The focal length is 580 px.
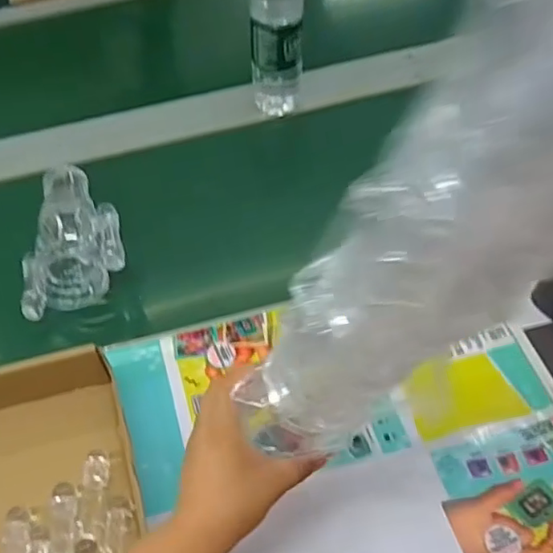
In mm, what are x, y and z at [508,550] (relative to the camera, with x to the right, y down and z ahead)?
(193, 230, 463)

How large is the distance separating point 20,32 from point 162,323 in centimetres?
114.0

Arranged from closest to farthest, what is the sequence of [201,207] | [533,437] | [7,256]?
[533,437]
[201,207]
[7,256]

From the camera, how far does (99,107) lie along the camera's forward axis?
163.3 centimetres

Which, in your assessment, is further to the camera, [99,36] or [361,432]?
[99,36]

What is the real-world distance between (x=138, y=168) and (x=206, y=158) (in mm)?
80

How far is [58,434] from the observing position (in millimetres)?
566

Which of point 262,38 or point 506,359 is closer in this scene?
point 506,359

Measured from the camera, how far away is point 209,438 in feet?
1.29

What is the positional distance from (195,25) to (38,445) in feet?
3.26

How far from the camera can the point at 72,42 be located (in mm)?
1531

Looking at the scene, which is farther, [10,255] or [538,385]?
[10,255]

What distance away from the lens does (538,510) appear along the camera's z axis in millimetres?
486

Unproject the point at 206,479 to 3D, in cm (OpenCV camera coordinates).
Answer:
(-4.9, 14.2, 38.2)

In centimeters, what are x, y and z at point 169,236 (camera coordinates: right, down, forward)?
(-12.9, -4.3, 69.7)

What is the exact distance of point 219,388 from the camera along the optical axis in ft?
1.31

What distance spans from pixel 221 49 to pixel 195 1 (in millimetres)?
129

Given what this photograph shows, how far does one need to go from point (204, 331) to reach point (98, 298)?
12.3cm

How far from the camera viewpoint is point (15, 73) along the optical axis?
1.55 meters

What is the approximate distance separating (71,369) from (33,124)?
51.81 inches

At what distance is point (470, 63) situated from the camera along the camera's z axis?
206 millimetres

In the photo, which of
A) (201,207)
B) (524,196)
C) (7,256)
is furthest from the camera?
(7,256)

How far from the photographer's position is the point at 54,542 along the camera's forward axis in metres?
0.45
